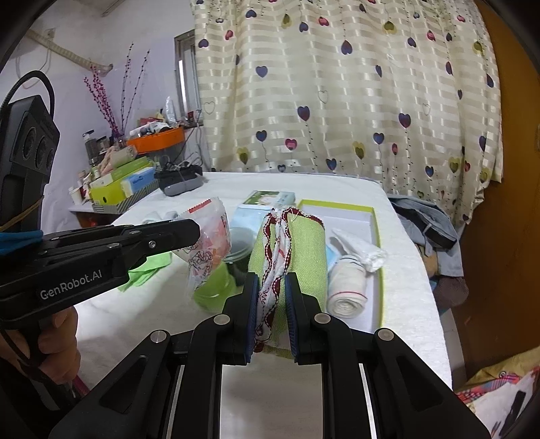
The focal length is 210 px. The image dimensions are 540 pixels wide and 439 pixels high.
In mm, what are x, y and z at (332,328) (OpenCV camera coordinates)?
(25, 40, 71)

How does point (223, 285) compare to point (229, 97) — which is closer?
point (223, 285)

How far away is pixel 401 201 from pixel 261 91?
0.680 m

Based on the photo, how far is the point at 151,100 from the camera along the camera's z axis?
0.842 meters

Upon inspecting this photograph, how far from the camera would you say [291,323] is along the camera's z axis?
0.084 m

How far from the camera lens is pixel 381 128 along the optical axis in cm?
63.9

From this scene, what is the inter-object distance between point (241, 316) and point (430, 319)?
259 millimetres

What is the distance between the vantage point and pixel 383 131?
2.107 ft

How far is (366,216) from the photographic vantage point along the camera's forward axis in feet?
1.273

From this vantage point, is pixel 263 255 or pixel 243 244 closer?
pixel 263 255

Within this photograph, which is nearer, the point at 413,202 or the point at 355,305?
the point at 355,305

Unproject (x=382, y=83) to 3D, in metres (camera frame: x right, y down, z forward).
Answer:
(0.422, -0.527, 0.544)

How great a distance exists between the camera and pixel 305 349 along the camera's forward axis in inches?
2.62

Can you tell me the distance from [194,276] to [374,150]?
0.800 meters

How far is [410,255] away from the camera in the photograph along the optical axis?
29.6 cm

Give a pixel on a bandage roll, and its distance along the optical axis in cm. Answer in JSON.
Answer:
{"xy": [348, 290], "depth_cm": 20.2}

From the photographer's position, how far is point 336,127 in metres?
0.697

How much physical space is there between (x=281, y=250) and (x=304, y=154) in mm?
771

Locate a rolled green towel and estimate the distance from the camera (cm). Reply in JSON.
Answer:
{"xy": [297, 250], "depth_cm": 13.4}
